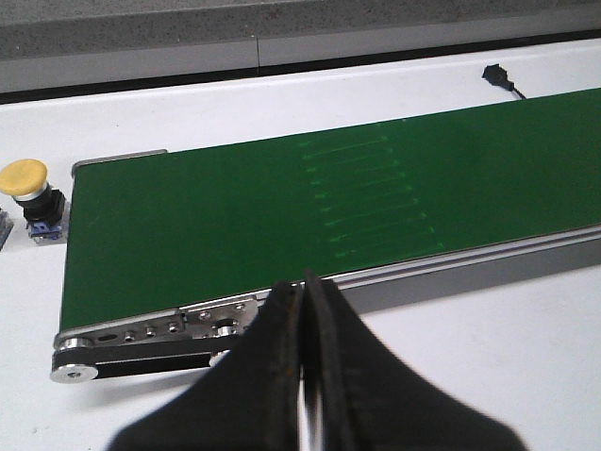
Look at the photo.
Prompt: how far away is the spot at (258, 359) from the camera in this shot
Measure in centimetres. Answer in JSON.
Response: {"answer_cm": 8.0}

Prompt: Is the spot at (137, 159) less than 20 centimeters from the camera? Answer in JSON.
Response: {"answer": false}

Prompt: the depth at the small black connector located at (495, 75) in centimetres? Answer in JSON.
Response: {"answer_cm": 56.0}

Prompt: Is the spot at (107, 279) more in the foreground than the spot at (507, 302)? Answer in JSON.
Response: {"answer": true}

